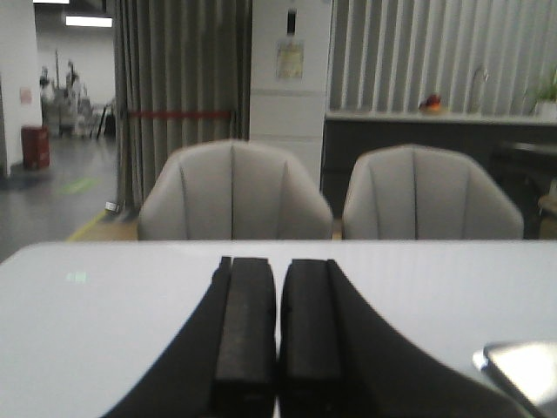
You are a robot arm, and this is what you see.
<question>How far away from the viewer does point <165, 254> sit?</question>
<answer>79 cm</answer>
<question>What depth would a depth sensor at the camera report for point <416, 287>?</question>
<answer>69 cm</answer>
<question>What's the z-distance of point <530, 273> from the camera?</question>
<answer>77 cm</answer>
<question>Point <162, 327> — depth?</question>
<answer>54 cm</answer>
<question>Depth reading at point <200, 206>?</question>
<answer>112 cm</answer>
